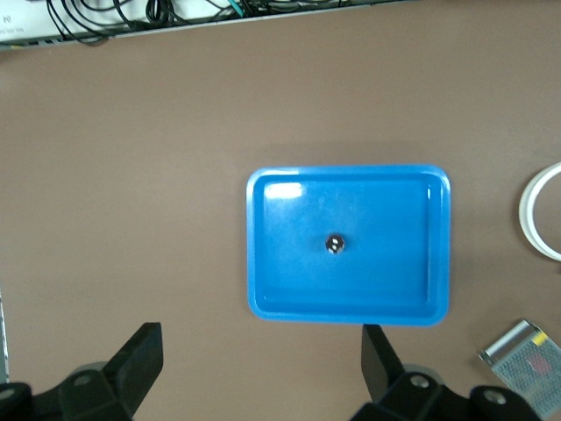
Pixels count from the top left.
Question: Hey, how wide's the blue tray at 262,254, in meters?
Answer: approx. 0.337 m

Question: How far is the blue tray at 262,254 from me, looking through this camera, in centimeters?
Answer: approx. 61.3 cm

